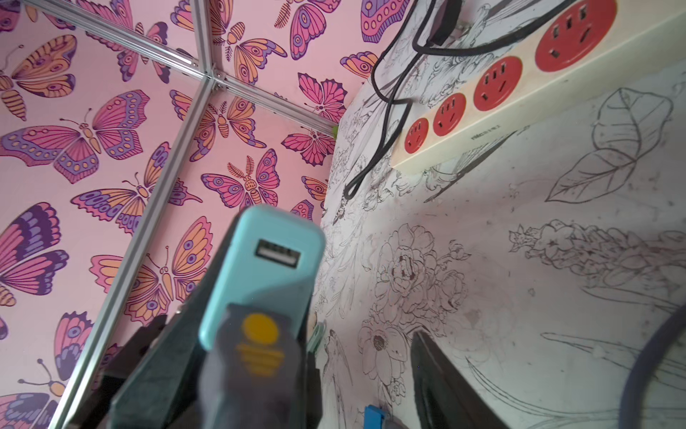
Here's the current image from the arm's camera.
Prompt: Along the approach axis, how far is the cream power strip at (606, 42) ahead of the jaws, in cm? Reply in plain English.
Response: The along-axis distance from the fingertips to the cream power strip at (606, 42) works out to 8.3 cm.

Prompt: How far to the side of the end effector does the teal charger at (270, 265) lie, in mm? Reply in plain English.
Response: The sideways correction needed to align the end effector with the teal charger at (270, 265) is 19 mm to the left.

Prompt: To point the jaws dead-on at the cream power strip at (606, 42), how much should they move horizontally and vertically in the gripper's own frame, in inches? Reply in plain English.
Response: In the tool frame, pointing the fingers straight at the cream power strip at (606, 42) calls for a shift of 5.3 in to the right and 4.1 in up.

